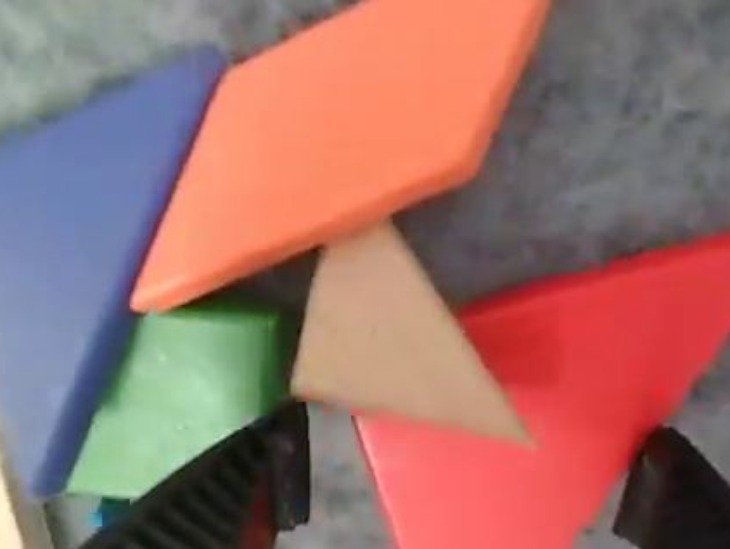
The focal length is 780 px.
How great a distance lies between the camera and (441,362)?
10.7 cm

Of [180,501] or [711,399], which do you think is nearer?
[180,501]

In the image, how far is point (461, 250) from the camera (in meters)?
0.12

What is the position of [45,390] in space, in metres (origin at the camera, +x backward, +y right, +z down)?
(-0.107, -0.044, 0.016)

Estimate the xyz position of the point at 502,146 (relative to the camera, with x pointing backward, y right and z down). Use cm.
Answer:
(-11.3, 2.0, -1.8)

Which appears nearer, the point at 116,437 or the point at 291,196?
the point at 291,196

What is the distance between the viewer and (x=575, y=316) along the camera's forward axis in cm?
11.2

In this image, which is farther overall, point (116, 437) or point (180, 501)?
point (116, 437)

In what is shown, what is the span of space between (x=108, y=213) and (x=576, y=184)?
0.217ft

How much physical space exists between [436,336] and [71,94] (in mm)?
63

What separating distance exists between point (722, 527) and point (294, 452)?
0.06 metres

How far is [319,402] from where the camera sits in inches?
5.01

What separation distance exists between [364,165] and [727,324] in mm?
59

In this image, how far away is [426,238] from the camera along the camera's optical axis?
118 millimetres

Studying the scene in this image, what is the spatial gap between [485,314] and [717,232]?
36 millimetres

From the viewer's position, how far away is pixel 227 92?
0.11 m

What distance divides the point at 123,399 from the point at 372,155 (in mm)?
56

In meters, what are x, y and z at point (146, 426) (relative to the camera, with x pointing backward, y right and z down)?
(-0.121, -0.034, 0.024)

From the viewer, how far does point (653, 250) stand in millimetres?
116

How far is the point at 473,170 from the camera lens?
3.71 inches

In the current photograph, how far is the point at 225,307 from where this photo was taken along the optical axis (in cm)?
11.8
